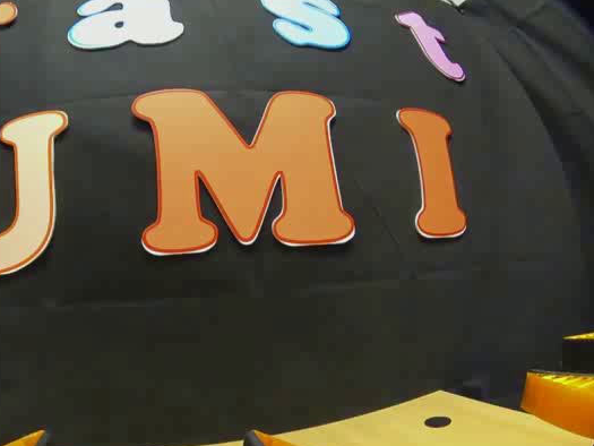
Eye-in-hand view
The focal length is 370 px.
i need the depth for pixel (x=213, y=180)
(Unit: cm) 60.6 cm
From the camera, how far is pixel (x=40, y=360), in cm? 45.8 cm
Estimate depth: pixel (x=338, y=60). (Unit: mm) 743 mm
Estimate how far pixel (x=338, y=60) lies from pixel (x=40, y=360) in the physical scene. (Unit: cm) 91.9 cm
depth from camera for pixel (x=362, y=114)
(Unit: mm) 724 mm
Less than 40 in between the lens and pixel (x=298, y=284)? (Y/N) Y
